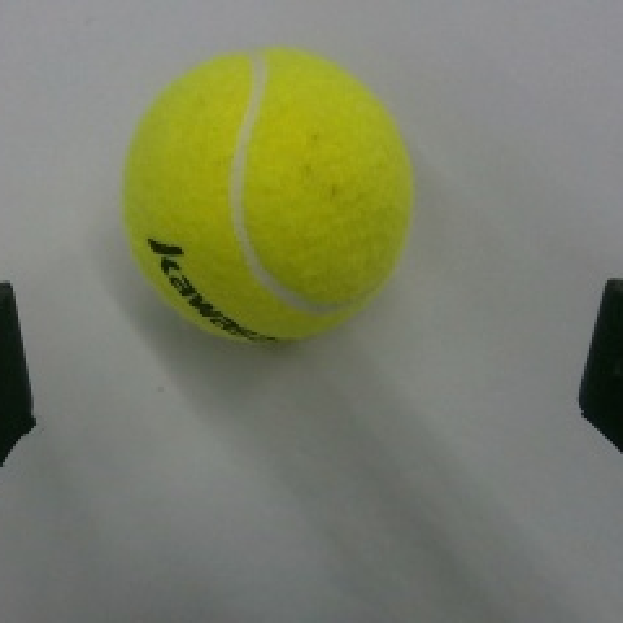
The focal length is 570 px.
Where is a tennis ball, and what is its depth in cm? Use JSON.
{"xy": [271, 180], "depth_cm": 10.4}
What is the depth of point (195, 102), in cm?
11.0
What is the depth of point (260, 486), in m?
0.144
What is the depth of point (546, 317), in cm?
15.8
